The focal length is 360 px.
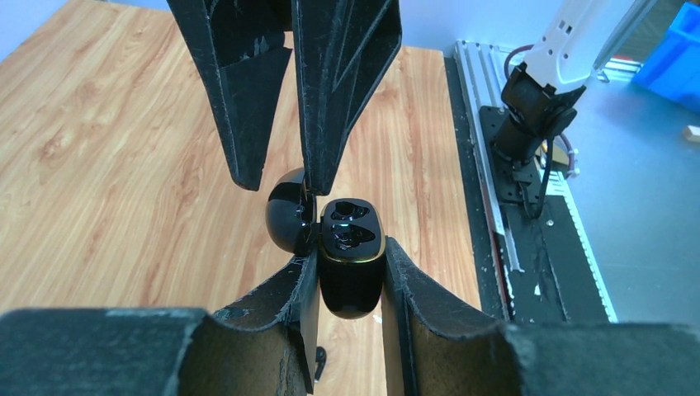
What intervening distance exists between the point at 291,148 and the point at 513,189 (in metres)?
0.32

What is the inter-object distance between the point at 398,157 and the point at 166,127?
0.34 m

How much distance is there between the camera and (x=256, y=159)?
144 mm

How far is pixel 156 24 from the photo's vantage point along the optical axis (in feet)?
2.11

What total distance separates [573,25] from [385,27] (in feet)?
1.13

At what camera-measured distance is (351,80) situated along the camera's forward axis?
0.13 meters

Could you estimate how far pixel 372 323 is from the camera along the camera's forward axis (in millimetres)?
383

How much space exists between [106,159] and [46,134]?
0.311 ft

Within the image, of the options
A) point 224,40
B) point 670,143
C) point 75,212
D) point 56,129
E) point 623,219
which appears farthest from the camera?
point 670,143

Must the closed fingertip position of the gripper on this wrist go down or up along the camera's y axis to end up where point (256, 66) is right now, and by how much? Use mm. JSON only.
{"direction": "up", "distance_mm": 70}

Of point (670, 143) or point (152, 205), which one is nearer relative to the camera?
point (152, 205)

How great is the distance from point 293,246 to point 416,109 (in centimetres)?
52.1

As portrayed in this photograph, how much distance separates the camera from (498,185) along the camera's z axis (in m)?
0.51

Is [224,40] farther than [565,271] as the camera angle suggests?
No

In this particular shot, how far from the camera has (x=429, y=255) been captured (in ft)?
1.45

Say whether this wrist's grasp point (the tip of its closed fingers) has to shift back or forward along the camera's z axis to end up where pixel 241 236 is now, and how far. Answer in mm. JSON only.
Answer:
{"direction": "forward", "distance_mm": 273}

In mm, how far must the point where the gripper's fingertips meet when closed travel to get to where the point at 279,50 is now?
90

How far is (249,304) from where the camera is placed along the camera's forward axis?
0.08m

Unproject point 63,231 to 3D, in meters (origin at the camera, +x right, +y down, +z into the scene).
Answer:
(-0.329, 0.034, 0.398)

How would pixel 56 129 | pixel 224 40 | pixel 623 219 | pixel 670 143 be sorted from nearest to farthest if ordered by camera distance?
pixel 224 40 < pixel 56 129 < pixel 623 219 < pixel 670 143

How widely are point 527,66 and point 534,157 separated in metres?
0.16

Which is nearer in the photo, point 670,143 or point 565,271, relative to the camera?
point 565,271

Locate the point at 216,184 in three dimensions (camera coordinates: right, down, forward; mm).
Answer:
(-181, -22, 460)

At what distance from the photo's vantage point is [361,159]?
0.52 metres

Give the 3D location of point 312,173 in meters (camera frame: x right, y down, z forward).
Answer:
(-0.016, -0.010, 0.128)

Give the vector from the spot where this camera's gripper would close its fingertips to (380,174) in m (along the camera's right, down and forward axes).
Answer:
(0.036, -0.055, 0.355)

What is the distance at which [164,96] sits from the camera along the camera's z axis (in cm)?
53.8
